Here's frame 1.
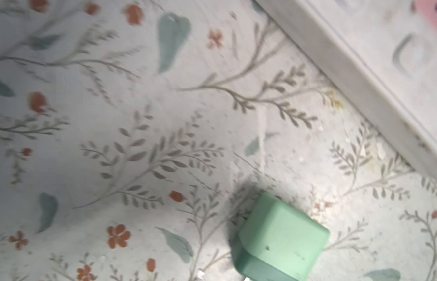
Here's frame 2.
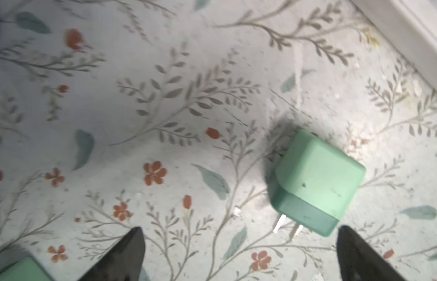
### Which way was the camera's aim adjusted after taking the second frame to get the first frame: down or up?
Up

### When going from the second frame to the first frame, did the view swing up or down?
Up

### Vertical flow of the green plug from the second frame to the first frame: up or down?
Down

